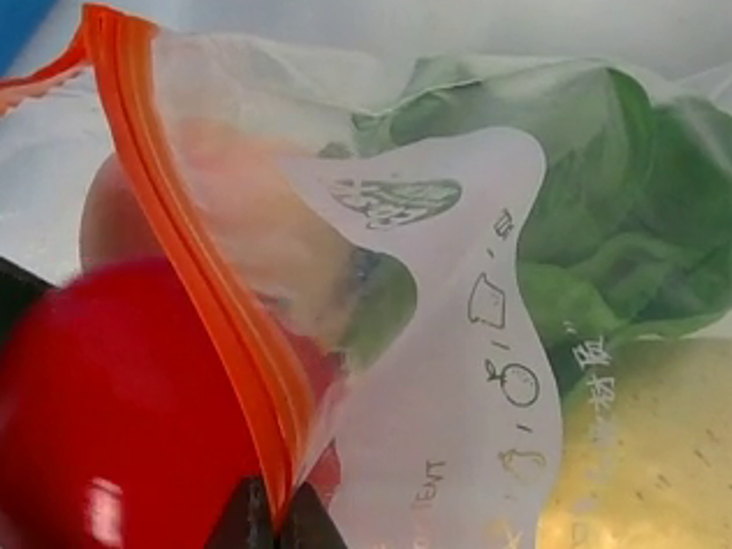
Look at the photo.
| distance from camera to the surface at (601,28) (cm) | 34.7 |
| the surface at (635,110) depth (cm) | 29.8 |
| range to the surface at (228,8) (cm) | 40.5 |
